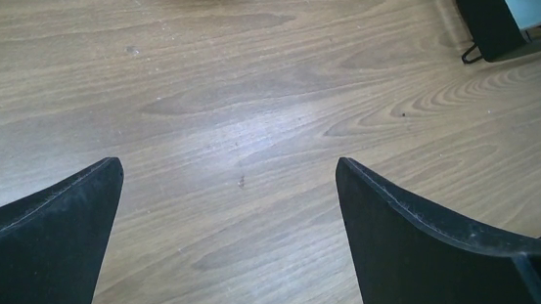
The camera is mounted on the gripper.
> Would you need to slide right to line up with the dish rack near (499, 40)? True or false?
true
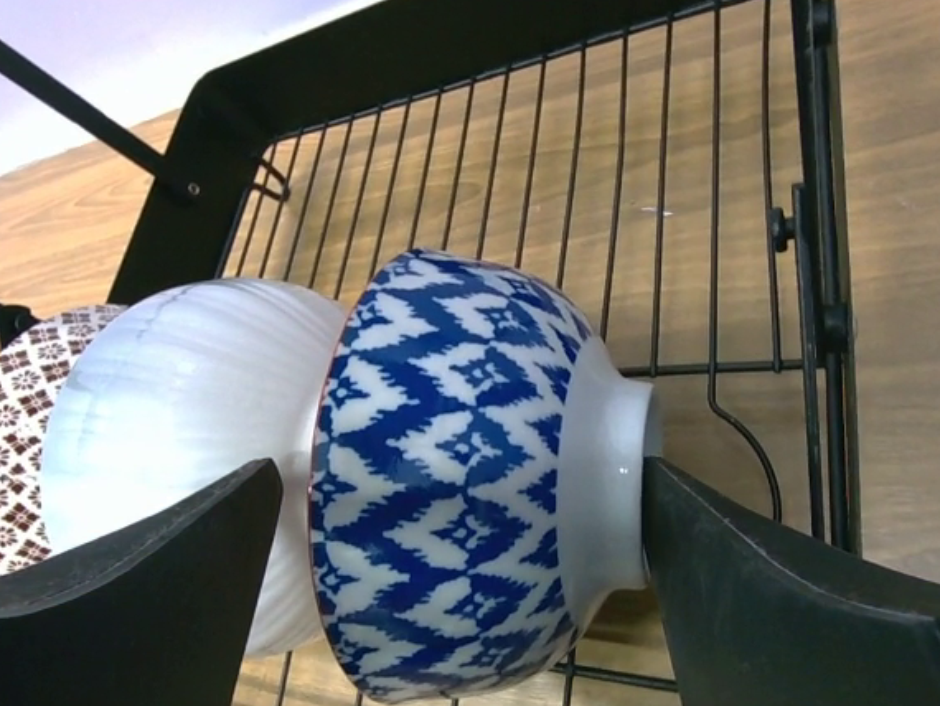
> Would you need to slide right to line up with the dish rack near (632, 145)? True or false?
true
